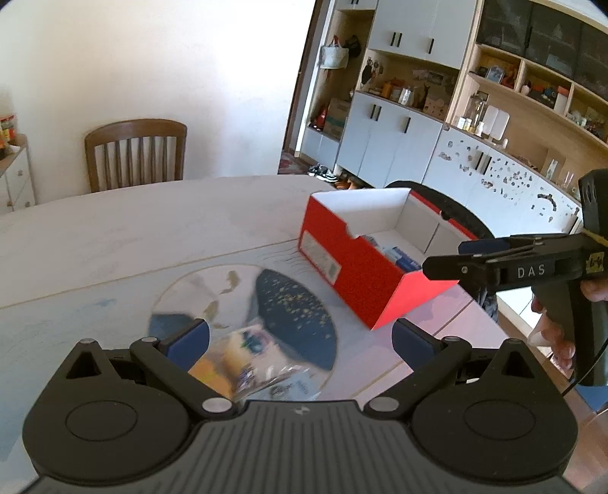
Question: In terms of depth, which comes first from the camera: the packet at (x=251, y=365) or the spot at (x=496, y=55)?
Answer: packet at (x=251, y=365)

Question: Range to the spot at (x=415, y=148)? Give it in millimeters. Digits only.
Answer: 2060

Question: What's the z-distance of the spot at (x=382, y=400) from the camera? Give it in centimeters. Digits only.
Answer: 6.0

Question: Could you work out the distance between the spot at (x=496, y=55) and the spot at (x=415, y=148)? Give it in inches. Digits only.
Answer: 43.3

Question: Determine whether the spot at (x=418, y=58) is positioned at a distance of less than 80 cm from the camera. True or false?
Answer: false

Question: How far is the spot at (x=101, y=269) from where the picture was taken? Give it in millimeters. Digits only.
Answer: 361

